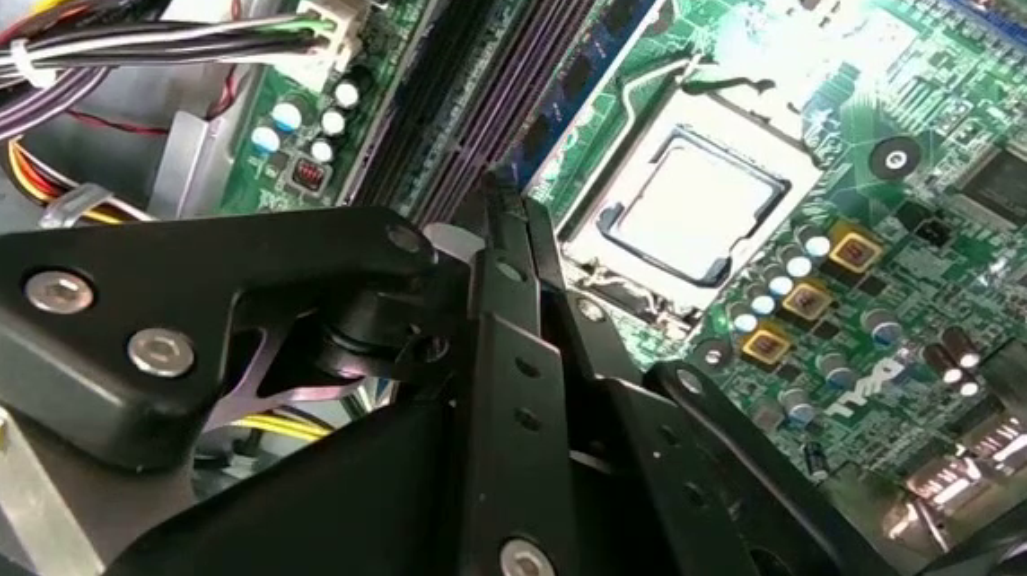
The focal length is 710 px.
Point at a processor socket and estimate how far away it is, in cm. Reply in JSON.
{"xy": [706, 180], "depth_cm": 18.6}
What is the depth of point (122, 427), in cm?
6.8
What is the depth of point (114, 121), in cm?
22.1
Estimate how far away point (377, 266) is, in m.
0.105
